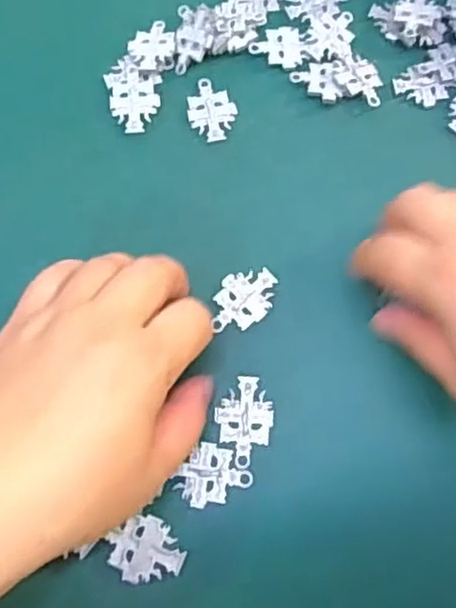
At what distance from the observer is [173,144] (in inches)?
13.46

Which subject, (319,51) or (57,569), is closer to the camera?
(57,569)

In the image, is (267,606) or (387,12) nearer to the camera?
(267,606)

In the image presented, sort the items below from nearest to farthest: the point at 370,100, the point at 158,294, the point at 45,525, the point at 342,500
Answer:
1. the point at 45,525
2. the point at 158,294
3. the point at 342,500
4. the point at 370,100

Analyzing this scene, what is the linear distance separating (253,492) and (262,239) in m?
0.12

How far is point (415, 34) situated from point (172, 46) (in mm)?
135

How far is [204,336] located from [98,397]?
5.5 cm

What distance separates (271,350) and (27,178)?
0.499ft

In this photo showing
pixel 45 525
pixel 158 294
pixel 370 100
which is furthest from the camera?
pixel 370 100

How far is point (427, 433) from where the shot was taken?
0.999ft

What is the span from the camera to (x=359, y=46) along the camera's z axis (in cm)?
34.9

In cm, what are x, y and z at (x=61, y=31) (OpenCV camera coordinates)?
(-9.3, -15.3, 35.9)

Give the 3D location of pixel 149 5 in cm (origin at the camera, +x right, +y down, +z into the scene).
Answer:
(-4.5, -17.2, 36.2)

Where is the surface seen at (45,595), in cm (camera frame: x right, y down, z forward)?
(-7.1, 11.3, 28.9)

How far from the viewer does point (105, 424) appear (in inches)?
9.29

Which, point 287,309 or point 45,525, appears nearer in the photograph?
point 45,525

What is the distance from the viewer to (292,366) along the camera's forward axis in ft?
1.02

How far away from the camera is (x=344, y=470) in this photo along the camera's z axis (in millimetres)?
302

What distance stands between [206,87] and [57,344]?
0.568 feet

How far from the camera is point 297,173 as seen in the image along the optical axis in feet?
1.09

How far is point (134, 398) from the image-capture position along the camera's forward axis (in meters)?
0.24

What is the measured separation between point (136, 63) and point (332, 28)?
0.366ft

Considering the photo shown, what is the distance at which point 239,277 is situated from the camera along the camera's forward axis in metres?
0.32
